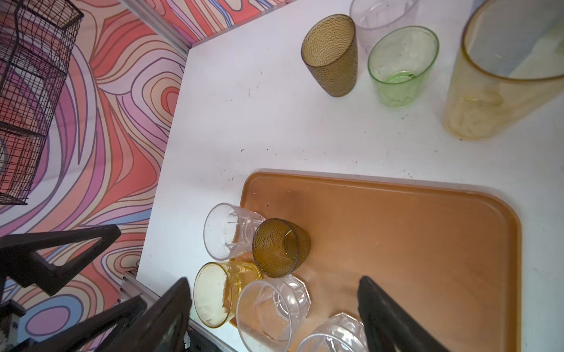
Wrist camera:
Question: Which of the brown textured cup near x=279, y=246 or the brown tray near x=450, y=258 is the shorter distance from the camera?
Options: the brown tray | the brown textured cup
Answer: the brown tray

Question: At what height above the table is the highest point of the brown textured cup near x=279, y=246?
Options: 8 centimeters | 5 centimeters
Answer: 8 centimeters

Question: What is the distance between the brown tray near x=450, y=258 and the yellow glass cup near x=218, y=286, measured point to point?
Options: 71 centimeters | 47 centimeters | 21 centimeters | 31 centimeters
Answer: 31 centimeters

